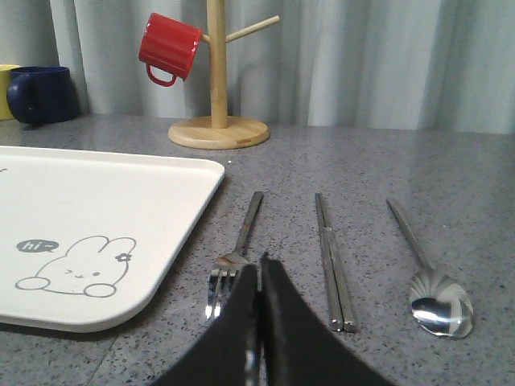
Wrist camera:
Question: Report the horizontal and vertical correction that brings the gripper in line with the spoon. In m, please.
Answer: The move is 0.108 metres to the right and 0.083 metres down.

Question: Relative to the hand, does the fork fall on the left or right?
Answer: Going by the photo, left.

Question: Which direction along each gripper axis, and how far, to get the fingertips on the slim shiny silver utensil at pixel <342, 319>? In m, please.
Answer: Using the gripper's own axes, the move from the fingertips to the slim shiny silver utensil at pixel <342, 319> is 0.048 metres to the right, 0.086 metres down and 0.094 metres forward.

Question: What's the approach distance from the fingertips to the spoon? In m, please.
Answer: The spoon is 0.100 metres ahead.

